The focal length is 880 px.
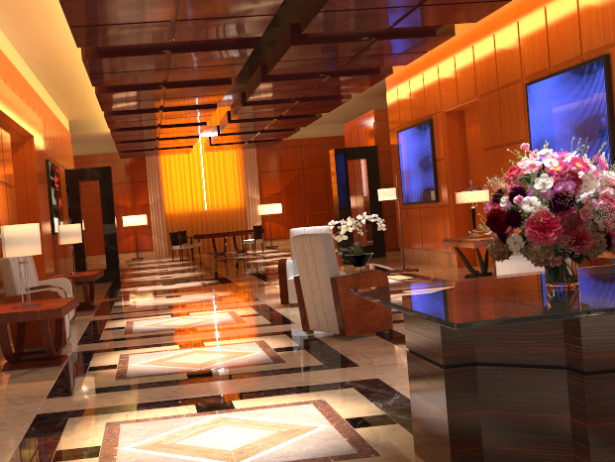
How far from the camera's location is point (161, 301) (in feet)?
42.7

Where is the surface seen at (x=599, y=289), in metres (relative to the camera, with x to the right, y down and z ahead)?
(1.21, 0.25, 3.77)

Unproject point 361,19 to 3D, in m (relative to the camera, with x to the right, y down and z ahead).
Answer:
(0.61, -2.39, 10.02)

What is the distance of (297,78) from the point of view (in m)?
14.1

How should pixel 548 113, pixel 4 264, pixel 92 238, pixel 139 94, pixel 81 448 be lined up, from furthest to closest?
pixel 92 238 > pixel 139 94 > pixel 548 113 > pixel 4 264 > pixel 81 448

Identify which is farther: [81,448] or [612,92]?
[612,92]

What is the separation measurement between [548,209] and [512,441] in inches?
38.4

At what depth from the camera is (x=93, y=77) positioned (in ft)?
39.7

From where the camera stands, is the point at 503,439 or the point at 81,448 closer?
the point at 503,439

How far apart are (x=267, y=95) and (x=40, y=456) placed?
461 inches

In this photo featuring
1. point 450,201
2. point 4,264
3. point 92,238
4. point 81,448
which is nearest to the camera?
point 81,448

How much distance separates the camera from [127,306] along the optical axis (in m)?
12.7

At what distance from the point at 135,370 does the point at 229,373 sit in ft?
3.02

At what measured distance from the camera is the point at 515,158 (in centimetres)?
1230

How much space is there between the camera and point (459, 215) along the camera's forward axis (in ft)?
49.4

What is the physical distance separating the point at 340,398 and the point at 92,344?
411 centimetres

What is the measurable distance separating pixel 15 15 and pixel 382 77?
6.08m

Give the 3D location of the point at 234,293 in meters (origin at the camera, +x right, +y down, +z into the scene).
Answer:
(-1.13, 0.97, 13.44)

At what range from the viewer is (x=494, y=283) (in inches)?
173

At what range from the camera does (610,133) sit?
9739mm

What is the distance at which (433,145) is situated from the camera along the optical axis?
50.8ft

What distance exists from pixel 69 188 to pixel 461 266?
338 inches

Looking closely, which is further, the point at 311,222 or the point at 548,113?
the point at 311,222
